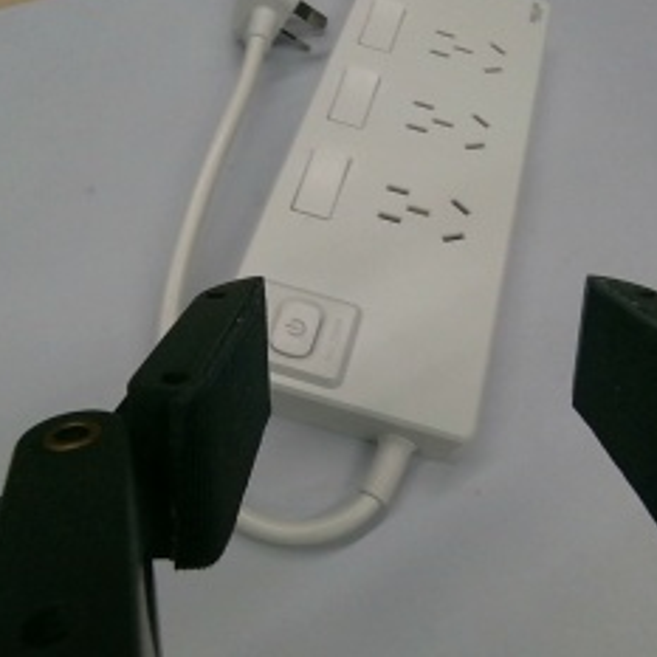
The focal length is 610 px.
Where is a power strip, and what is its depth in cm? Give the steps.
Location: (376, 252)
Endpoints: (273, 186), (512, 229)
Span in the image = √((512 − 273)² + (229 − 186)²) = 243 px
True span ≈ 8.5 cm
Distance from the camera = focal length × true span ÷ span in the image = 610 × 8.5 ÷ 243 = 21.3 cm
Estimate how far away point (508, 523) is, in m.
0.20
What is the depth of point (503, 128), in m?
0.24
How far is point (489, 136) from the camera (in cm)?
23.6
